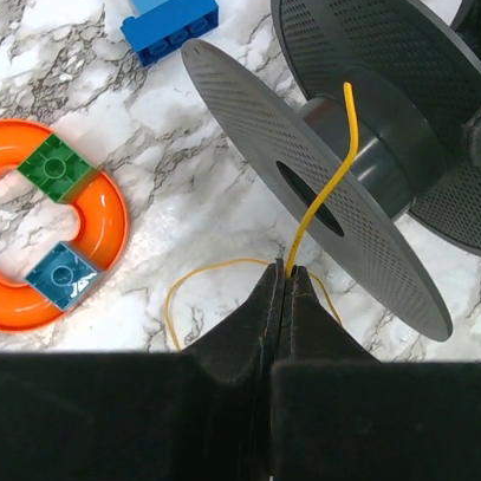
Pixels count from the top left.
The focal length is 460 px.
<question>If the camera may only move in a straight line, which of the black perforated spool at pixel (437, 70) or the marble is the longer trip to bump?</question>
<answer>The marble.</answer>
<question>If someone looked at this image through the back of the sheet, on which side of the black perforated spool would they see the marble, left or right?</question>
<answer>Right.</answer>
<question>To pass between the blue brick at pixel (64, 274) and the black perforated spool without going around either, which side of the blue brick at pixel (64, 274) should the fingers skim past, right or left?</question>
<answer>Right.</answer>
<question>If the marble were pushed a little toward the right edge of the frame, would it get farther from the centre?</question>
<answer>No.</answer>
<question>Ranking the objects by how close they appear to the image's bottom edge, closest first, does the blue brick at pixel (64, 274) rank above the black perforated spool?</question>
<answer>Yes.</answer>
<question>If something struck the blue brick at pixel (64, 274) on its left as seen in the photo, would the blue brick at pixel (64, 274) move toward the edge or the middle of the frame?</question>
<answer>The middle.</answer>
